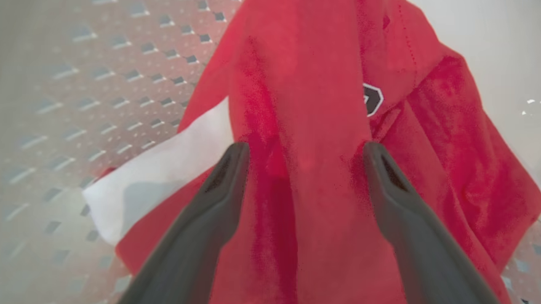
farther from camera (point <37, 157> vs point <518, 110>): Point <518, 110>.
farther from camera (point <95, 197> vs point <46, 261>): Point <95, 197>.
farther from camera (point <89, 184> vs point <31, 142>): Point <89, 184>.
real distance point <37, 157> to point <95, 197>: 3 centimeters.
